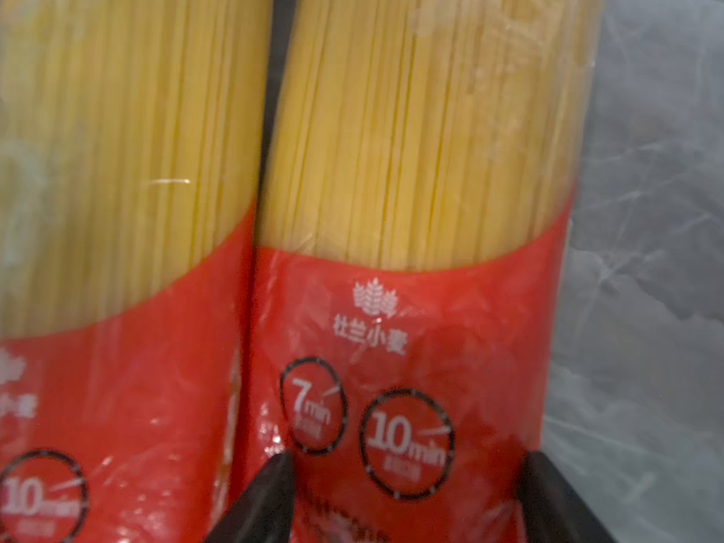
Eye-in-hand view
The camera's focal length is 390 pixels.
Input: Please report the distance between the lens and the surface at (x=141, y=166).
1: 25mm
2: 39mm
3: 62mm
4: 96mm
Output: 4: 96mm
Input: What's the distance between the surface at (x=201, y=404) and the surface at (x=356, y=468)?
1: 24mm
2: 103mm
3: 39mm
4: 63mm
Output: 3: 39mm
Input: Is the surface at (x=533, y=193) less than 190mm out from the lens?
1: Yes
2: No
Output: 1: Yes
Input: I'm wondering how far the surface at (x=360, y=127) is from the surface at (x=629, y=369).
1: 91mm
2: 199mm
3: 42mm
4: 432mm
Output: 1: 91mm
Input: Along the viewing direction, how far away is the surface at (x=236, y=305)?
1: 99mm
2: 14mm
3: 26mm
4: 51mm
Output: 1: 99mm
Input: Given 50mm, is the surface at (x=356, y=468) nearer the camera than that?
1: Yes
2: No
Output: 2: No
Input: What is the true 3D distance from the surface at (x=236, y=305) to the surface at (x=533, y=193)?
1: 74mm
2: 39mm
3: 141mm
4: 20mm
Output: 1: 74mm
